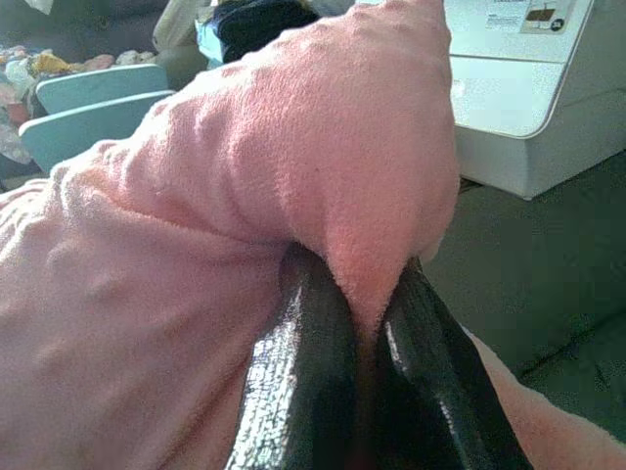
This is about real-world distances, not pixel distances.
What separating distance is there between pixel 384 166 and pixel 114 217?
77 mm

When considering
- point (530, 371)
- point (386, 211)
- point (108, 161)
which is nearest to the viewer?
point (386, 211)

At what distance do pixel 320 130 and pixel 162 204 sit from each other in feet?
0.17

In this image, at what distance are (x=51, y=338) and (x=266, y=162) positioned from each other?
0.07m

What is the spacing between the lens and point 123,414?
0.283ft

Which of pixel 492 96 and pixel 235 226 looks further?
pixel 492 96

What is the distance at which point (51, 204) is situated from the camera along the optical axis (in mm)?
123

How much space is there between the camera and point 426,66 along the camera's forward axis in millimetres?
113

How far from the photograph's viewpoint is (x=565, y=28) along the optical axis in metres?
0.44

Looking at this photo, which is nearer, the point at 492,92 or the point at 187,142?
the point at 187,142

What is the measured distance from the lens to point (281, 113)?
0.268 feet

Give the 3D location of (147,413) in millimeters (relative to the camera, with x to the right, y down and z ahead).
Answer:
(-37, 39, 87)

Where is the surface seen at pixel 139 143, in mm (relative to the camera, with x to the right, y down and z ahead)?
(-52, -28, 117)

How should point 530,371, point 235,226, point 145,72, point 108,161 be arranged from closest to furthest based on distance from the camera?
point 235,226 → point 108,161 → point 530,371 → point 145,72

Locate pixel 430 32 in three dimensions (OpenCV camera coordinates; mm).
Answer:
(43, -76, 144)

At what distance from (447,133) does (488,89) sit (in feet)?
1.65

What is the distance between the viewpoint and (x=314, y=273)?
68mm

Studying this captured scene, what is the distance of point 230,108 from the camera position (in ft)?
0.31

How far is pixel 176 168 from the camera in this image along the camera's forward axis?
0.334 feet

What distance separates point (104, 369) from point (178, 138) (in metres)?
0.06

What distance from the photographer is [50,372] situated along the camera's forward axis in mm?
90

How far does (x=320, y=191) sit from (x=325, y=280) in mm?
17

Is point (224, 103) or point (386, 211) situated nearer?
point (386, 211)
